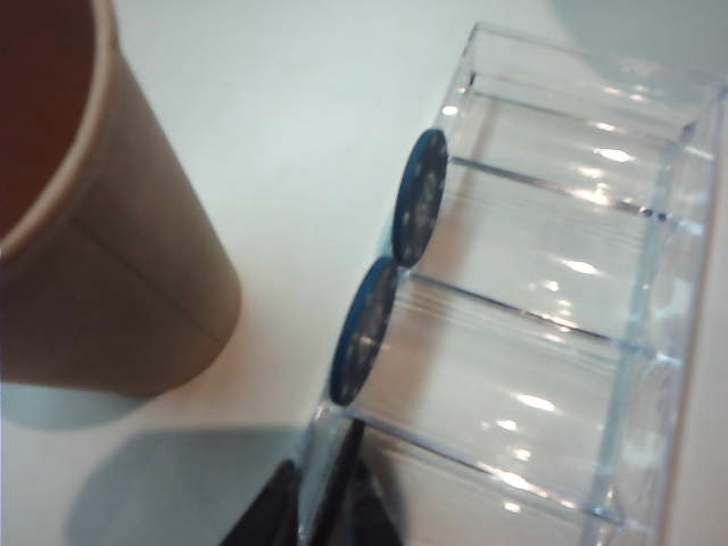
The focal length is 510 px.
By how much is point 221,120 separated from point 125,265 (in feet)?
0.367

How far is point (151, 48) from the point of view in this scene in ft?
0.648

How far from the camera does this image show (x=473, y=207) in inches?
6.41

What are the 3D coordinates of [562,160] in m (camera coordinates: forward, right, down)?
(0.168, 0.061, -0.037)

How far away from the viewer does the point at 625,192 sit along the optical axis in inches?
6.38

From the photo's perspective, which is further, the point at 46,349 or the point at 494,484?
the point at 494,484

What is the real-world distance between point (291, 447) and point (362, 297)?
0.172ft

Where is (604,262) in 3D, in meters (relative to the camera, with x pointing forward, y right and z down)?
(0.154, 0.068, -0.004)

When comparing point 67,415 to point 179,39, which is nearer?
point 67,415

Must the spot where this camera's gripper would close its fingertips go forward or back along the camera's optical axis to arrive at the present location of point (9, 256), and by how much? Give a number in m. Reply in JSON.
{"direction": "back", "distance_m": 0.034}

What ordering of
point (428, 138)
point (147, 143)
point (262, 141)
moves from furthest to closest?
point (262, 141)
point (428, 138)
point (147, 143)

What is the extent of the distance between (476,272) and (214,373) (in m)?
0.082

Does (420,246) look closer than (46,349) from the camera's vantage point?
No

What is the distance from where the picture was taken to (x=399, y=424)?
138mm

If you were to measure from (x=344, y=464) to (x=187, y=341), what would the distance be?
0.050 meters

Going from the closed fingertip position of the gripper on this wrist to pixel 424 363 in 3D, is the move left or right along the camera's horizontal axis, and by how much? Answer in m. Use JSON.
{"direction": "right", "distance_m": 0.024}

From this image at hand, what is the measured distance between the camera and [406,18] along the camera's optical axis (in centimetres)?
19.6

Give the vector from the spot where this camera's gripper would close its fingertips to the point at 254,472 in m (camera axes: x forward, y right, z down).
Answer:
(0.042, -0.022, 0.014)

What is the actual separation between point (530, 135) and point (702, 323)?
7.7cm

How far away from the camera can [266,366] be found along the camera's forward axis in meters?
0.147

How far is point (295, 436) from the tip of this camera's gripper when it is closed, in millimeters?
46

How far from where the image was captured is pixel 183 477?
13.7cm

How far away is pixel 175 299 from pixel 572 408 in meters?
0.103

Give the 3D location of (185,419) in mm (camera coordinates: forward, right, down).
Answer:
(143, -52, 40)

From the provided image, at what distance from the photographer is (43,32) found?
0.098m

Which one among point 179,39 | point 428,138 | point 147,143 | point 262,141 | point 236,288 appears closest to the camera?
point 147,143

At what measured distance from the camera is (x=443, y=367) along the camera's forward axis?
0.471 ft
